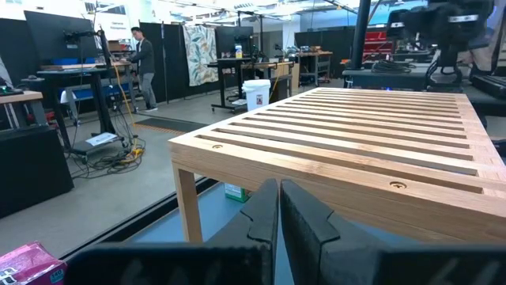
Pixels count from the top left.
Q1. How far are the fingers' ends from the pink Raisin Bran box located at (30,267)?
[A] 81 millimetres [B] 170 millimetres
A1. B

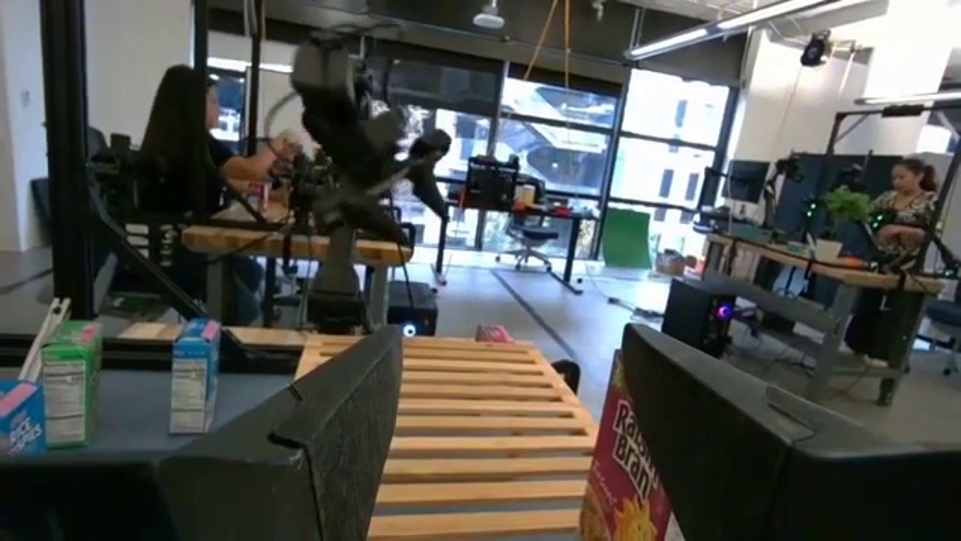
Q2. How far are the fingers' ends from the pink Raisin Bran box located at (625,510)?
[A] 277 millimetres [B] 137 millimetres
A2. B

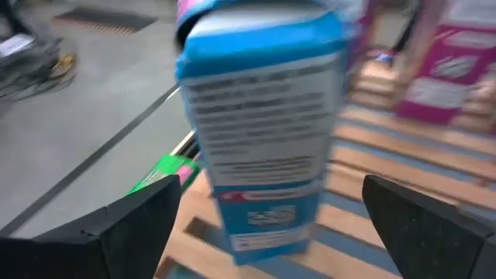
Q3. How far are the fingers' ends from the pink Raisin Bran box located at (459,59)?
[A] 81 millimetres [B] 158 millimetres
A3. B

